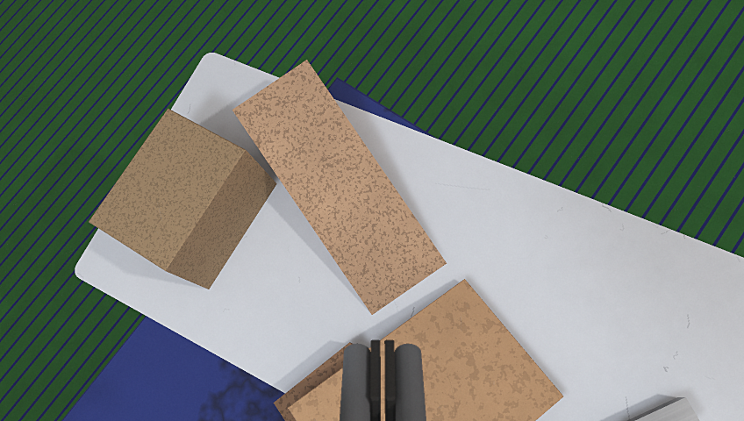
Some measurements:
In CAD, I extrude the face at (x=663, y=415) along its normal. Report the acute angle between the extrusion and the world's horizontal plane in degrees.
90°

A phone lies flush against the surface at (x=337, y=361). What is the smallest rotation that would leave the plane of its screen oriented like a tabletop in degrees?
0°

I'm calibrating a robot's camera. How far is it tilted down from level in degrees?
70°

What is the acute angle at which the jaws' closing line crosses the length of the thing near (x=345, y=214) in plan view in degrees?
57°

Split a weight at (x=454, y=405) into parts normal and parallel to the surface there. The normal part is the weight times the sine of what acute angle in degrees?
75°

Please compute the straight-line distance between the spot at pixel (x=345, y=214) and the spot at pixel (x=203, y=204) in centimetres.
9 centimetres

